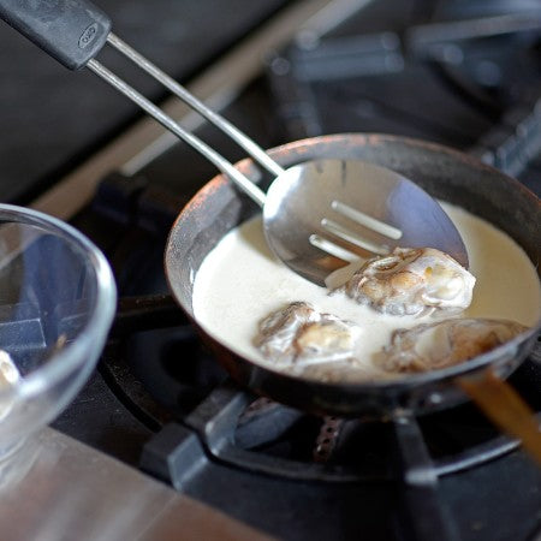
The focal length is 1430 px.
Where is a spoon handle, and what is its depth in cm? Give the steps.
Pixel: (179, 131)
Opposite edges: (89, 60), (265, 198)
Size in the image = sqrt((265 - 89)^2 + (198 - 60)^2) = 224 px
Actual size: about 10.5 cm
Distance = focal length * actual size / size in the image = 1430 * 10.5 / 224 = 67.0 cm
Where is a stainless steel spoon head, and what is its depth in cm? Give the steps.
Pixel: (350, 215)
Opposite edges: (263, 213), (453, 225)
Size in the image = sqrt((453 - 263)^2 + (225 - 213)^2) = 190 px
Actual size: about 9.4 cm
Distance = focal length * actual size / size in the image = 1430 * 9.4 / 190 = 70.7 cm
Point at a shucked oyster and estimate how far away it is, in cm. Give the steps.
Pixel: (445, 343)
Opposite edges: (378, 358), (525, 327)
Size in the image = sqrt((525 - 378)^2 + (358 - 327)^2) = 150 px
Actual size: about 6.6 cm
Distance = focal length * actual size / size in the image = 1430 * 6.6 / 150 = 62.9 cm
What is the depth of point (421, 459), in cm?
58.9
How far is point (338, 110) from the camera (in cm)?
84.6
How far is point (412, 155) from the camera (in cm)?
72.5
